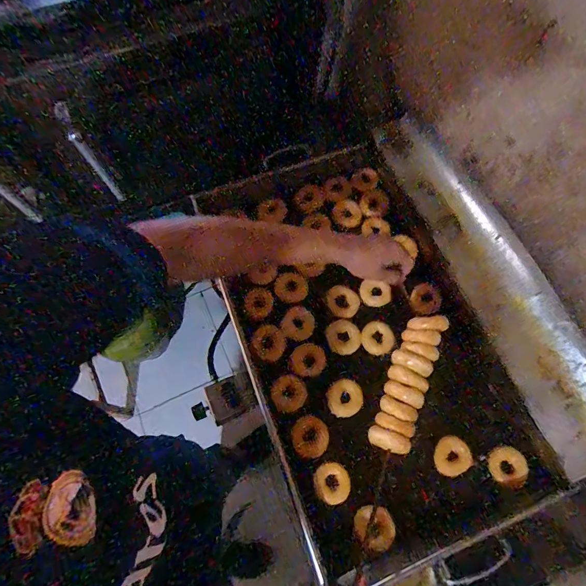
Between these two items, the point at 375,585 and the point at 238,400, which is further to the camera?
the point at 238,400

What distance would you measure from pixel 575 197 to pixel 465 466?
22.27 inches

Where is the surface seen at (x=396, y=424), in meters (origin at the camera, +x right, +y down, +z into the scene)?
(0.182, 0.231, 0.633)

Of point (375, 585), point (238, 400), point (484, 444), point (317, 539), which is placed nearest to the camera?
point (375, 585)

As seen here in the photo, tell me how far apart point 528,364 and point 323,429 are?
43.4 centimetres

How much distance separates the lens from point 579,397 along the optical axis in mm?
653

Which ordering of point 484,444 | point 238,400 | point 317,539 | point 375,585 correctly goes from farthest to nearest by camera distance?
point 238,400
point 484,444
point 317,539
point 375,585

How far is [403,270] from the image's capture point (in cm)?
83.4

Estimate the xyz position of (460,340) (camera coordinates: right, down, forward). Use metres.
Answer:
(0.361, 0.102, 0.767)

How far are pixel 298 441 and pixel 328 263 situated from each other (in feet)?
1.29

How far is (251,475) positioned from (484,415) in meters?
0.48

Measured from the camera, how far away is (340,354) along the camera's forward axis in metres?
0.81

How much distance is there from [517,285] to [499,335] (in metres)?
0.11

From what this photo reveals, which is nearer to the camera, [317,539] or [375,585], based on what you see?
[375,585]

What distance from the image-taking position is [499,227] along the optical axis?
0.73 meters

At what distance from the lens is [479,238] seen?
75.7 cm

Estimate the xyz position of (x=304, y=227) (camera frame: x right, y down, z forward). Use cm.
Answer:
(3.0, -15.4, 87.1)

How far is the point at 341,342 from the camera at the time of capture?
2.686 feet

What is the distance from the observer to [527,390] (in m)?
0.70

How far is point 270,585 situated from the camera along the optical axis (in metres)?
0.59

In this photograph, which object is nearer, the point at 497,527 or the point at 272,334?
the point at 497,527

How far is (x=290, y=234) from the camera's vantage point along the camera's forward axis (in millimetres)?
845

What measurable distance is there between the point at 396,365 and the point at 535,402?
306 millimetres
